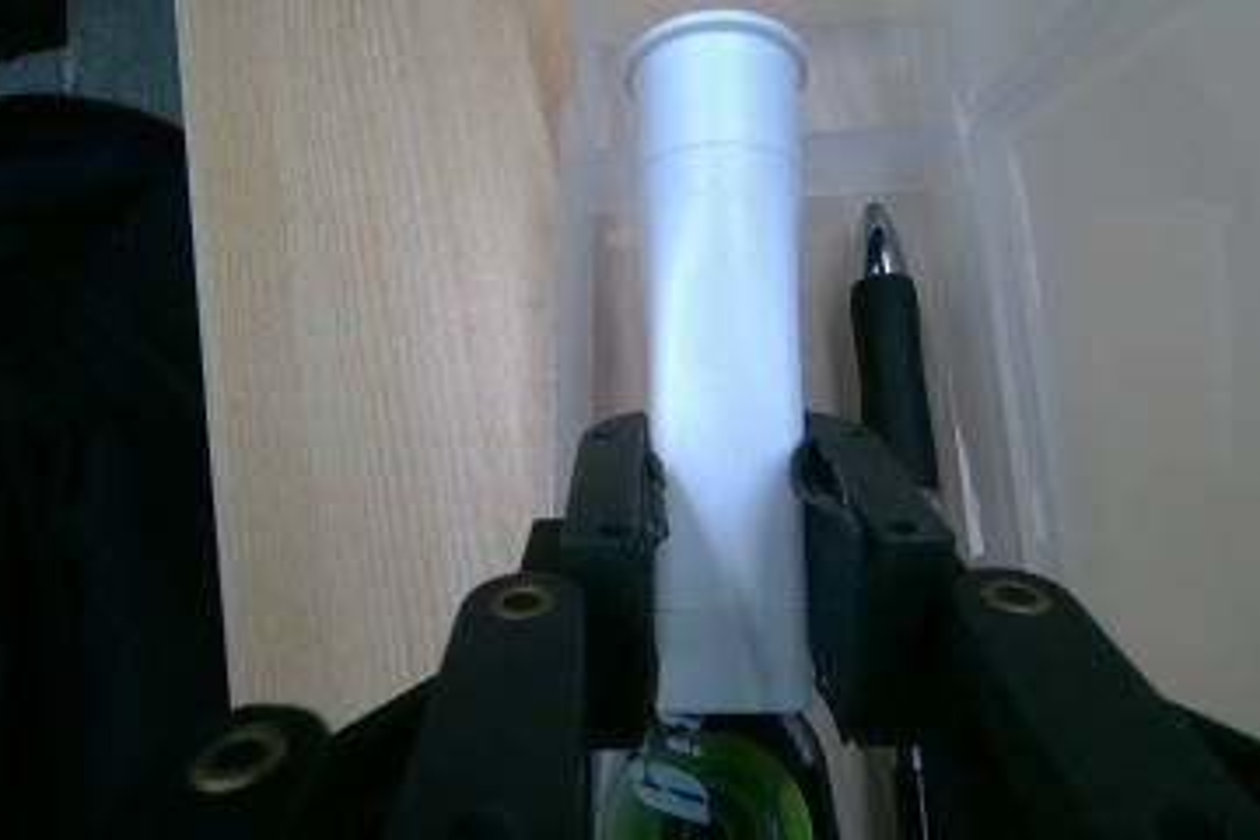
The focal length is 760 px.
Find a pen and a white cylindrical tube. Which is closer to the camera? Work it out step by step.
Pen: at (883, 299), depth ≈ 13.6 cm
White cylindrical tube: at (722, 533), depth ≈ 8.5 cm
Depths: 8.5 < 13.6
Closer to the camera: white cylindrical tube
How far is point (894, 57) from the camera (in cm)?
15.9
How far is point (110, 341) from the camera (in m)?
0.238
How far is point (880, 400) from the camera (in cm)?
13.3
